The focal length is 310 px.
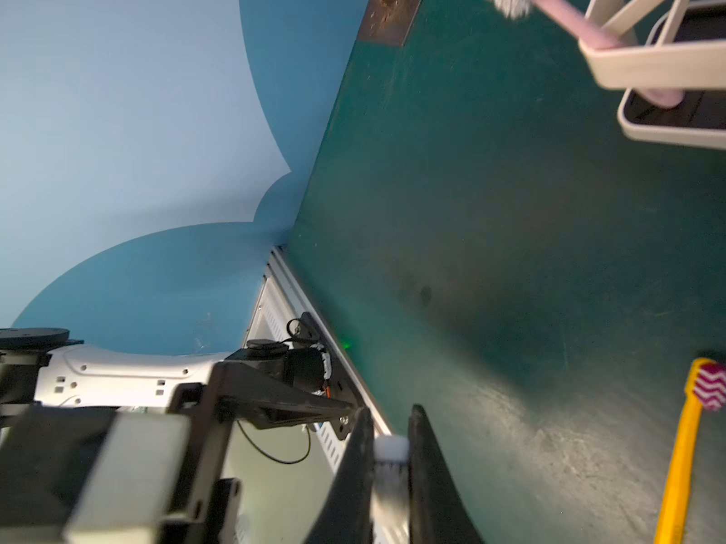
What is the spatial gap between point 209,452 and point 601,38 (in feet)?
0.904

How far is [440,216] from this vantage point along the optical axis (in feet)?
1.132

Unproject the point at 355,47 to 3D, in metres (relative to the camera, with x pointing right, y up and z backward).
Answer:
(-0.013, 0.372, -0.523)

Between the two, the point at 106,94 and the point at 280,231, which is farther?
the point at 280,231

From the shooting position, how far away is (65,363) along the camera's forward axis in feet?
1.137

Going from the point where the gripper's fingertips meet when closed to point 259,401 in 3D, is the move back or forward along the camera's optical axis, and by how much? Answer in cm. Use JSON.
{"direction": "forward", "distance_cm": 9.4}

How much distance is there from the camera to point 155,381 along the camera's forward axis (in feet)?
1.232

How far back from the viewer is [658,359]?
19.4 cm

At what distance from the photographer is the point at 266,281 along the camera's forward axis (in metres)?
0.700

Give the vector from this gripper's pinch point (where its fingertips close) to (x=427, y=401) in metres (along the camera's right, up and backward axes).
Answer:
(0.065, -0.087, -0.241)

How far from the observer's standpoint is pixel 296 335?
0.552 meters

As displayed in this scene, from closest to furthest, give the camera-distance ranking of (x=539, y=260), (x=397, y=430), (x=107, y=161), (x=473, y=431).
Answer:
(x=539, y=260) < (x=473, y=431) < (x=397, y=430) < (x=107, y=161)

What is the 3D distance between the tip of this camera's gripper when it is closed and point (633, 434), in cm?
21.5

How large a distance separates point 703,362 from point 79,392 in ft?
1.760

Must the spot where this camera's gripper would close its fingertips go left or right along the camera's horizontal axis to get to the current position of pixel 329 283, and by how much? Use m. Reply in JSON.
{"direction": "left", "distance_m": 0.062}

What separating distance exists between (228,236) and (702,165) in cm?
66.6

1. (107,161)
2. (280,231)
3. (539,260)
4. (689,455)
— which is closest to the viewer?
(689,455)

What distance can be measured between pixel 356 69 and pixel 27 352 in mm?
547

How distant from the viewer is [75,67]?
0.425 meters

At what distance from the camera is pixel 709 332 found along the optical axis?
176mm

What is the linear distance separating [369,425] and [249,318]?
717 mm

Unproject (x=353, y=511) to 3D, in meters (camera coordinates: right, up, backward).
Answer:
(-0.001, -0.044, -0.063)

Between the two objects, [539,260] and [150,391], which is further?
[150,391]

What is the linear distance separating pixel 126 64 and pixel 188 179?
167 mm

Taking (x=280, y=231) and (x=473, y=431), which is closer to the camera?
(x=473, y=431)

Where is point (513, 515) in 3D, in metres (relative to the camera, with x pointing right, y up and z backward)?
(0.128, -0.192, -0.260)

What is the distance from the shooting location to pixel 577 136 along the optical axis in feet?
0.787
